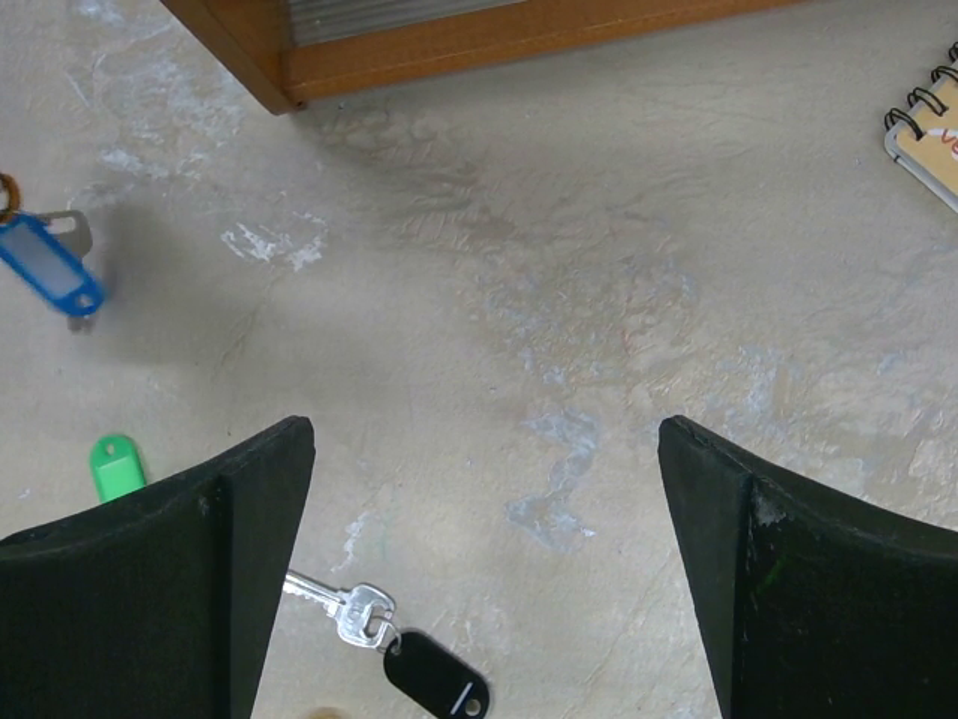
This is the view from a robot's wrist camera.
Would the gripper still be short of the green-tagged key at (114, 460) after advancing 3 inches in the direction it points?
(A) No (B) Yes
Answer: A
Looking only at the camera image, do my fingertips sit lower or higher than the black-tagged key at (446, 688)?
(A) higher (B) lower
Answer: A
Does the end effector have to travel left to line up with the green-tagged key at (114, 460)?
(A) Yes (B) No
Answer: A
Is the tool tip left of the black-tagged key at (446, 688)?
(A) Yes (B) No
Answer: B
